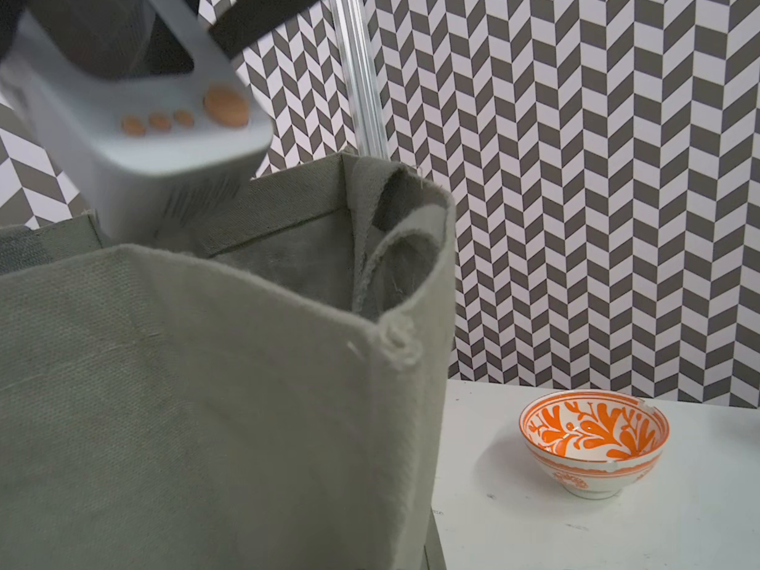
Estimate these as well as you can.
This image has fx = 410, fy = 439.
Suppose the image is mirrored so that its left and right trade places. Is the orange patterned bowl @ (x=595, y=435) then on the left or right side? left
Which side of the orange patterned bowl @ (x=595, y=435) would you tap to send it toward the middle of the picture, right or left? right
